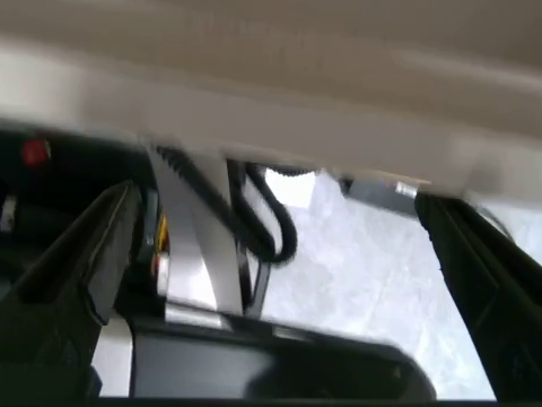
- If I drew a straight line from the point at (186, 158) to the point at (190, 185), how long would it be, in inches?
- 1.3 inches
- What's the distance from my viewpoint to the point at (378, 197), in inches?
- 27.5 inches
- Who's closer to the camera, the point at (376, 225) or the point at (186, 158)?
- the point at (186, 158)
